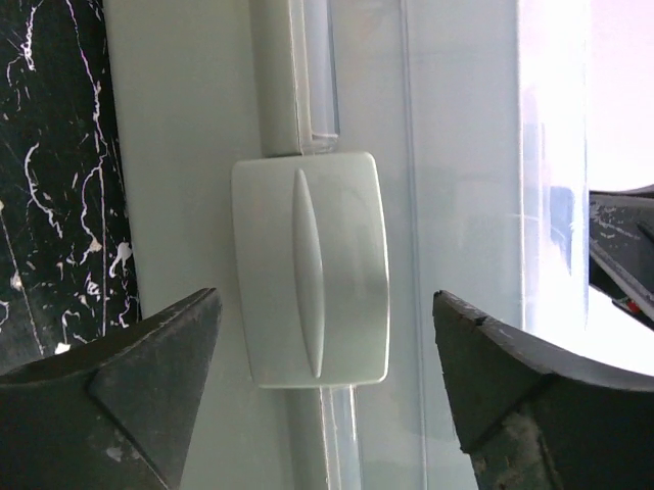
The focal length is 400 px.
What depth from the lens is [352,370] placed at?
158mm

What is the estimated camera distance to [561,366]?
0.256ft

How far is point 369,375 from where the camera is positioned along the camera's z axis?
0.158m

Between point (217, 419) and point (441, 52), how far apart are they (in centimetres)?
20.5

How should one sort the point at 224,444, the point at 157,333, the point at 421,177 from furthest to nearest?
the point at 224,444 → the point at 421,177 → the point at 157,333

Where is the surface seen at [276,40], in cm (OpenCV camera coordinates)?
(-2.0, -8.1, 15.4)

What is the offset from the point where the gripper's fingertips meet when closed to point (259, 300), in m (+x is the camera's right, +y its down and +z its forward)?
(-0.025, 0.001, 0.006)

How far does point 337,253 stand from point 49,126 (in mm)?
137

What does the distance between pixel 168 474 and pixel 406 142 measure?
0.483 ft

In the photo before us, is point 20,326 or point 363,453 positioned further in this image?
point 363,453

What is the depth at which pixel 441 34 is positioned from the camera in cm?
16.2

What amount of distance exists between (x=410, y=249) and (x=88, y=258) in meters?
0.151

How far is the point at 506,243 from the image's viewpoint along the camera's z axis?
0.172 metres

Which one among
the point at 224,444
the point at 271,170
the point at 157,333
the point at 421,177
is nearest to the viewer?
the point at 157,333

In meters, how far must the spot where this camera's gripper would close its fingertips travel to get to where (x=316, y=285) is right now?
0.007

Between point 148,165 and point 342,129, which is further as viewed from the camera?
point 148,165

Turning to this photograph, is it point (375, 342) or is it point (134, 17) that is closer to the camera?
point (375, 342)

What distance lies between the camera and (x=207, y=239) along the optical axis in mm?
192

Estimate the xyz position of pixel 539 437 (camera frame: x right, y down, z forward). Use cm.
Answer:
(3.9, 3.5, 7.4)

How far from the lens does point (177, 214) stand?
0.636 ft

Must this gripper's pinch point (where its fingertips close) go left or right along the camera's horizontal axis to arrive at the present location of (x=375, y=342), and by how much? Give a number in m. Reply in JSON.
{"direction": "right", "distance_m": 0.020}

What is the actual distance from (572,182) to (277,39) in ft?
0.440

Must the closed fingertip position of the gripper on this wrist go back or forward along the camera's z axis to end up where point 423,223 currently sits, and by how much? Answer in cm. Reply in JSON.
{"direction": "forward", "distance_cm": 2.8}

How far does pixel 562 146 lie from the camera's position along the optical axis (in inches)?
6.42

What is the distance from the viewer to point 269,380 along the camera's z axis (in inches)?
6.23

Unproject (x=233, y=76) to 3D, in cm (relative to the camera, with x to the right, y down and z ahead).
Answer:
(-4.0, -7.2, 16.6)

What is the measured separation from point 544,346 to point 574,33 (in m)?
0.133
